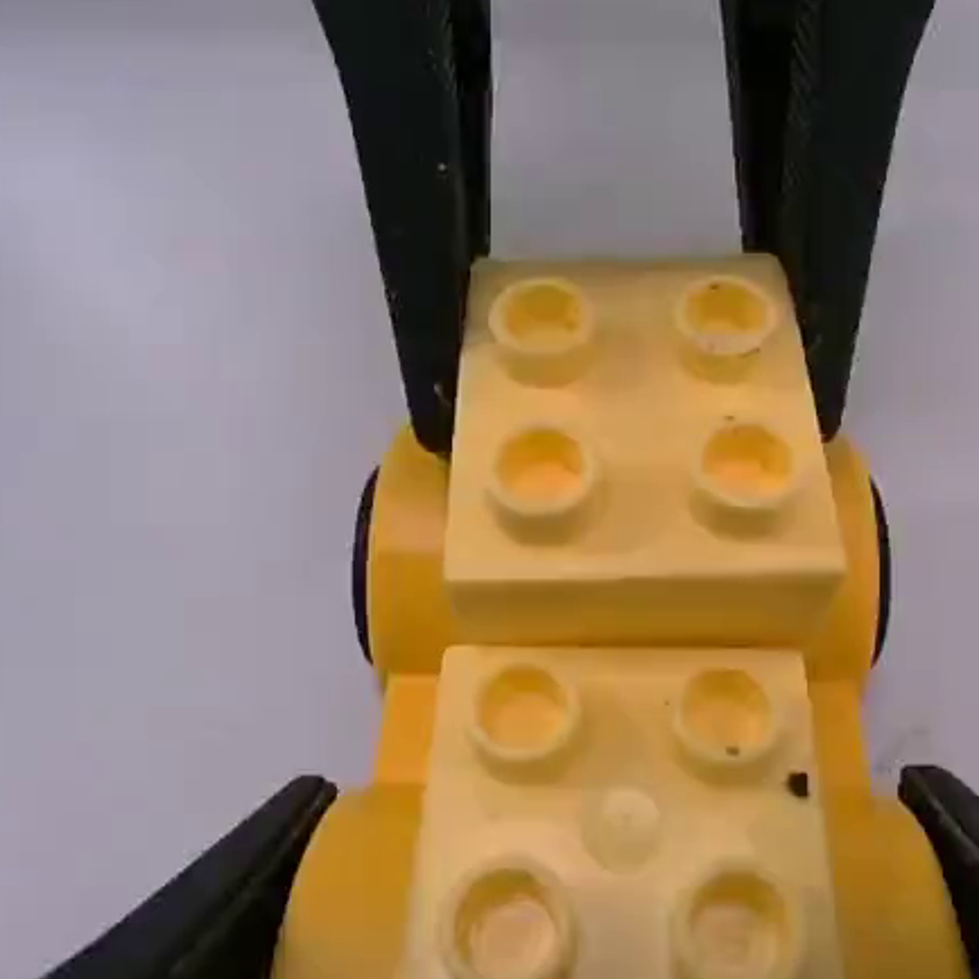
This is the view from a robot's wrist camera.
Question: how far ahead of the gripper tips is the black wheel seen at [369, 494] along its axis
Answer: The black wheel seen at [369, 494]: 2.4cm.

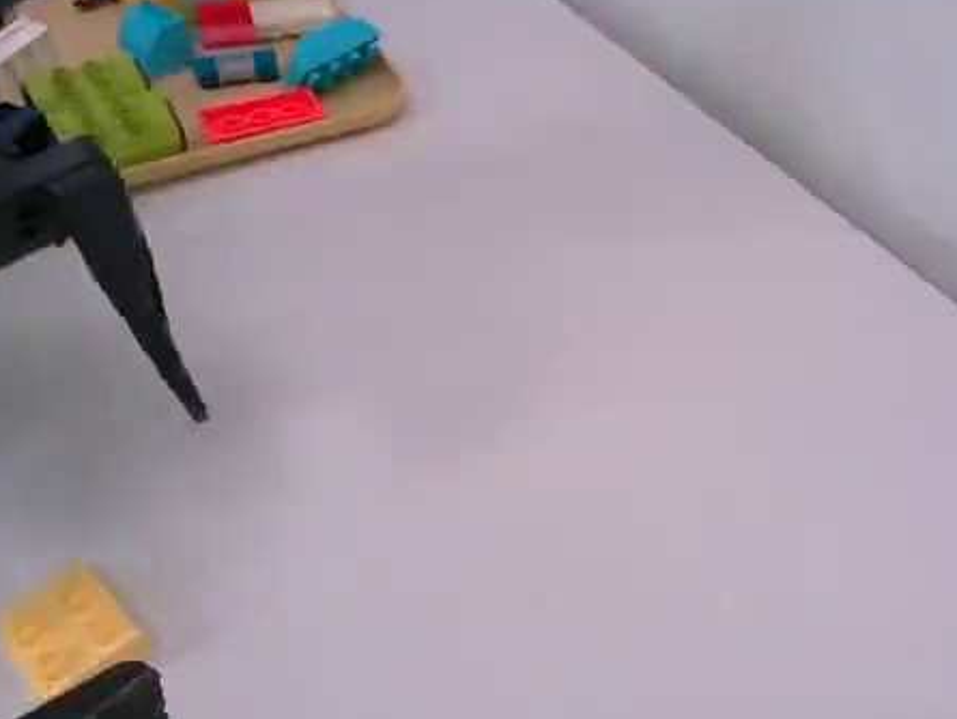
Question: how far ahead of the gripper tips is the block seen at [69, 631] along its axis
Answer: The block seen at [69, 631]: 13.4cm.

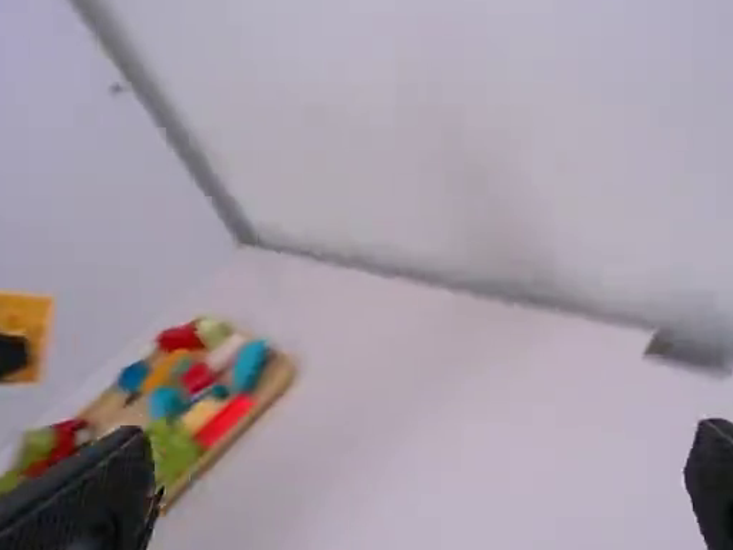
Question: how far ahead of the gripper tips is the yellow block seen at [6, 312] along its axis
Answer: The yellow block seen at [6, 312]: 18.8cm.

